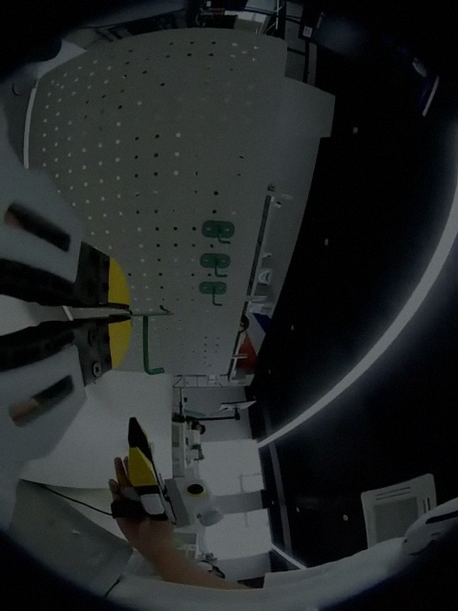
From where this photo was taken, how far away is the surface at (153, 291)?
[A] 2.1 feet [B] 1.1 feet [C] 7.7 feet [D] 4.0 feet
[B] 1.1 feet
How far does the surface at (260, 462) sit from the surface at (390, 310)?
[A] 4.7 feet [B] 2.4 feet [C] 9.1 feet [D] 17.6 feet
[D] 17.6 feet
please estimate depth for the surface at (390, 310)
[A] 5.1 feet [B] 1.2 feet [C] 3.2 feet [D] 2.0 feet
[A] 5.1 feet
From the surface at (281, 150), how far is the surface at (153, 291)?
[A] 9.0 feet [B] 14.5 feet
[A] 9.0 feet
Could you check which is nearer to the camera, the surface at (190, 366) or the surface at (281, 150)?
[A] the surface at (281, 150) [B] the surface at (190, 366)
[B] the surface at (190, 366)
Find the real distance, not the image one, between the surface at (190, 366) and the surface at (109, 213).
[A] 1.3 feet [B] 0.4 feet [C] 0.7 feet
[A] 1.3 feet
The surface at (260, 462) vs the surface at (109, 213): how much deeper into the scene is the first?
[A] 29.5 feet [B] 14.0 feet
[B] 14.0 feet
